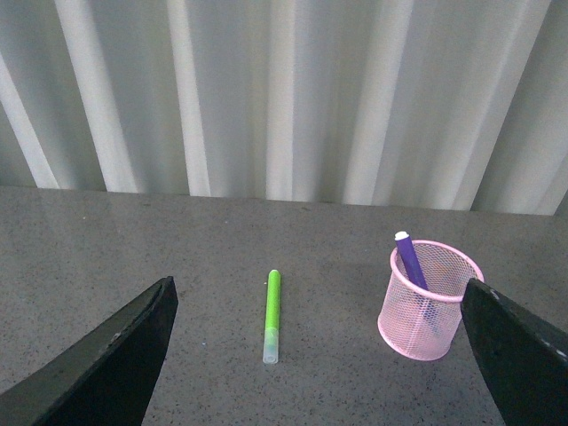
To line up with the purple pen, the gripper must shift right.
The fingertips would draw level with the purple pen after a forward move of 23 cm.
